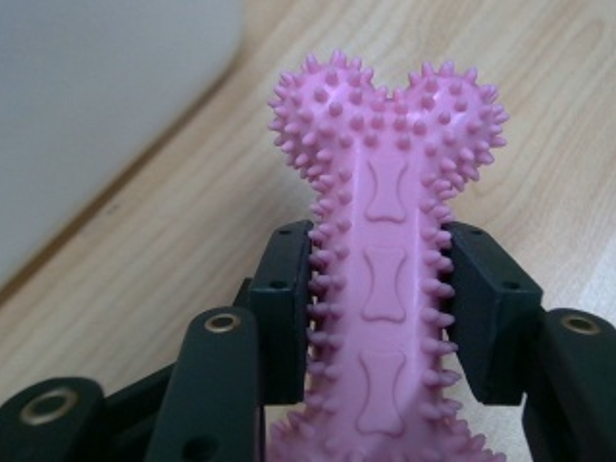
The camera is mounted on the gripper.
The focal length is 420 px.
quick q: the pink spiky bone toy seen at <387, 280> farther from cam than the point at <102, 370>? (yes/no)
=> no
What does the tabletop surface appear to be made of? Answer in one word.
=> Wood
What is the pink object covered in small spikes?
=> It looks like a bone-shaped dog chew toy.
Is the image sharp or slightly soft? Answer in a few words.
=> Slightly soft and grainy
